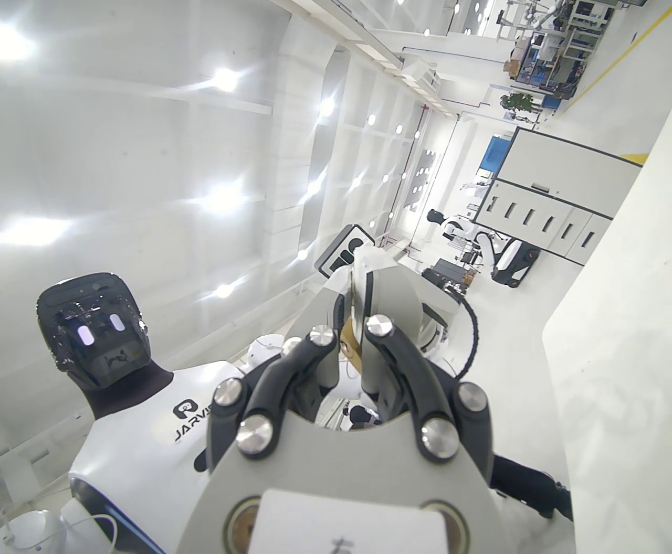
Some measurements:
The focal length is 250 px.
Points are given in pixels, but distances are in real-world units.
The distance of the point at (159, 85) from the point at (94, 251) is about 182 centimetres.
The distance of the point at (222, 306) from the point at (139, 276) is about 138 centimetres.
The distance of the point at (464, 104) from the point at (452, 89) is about 49 centimetres.
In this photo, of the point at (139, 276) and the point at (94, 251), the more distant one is the point at (139, 276).
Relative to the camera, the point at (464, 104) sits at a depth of 625 centimetres.
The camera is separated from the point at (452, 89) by 621 centimetres.
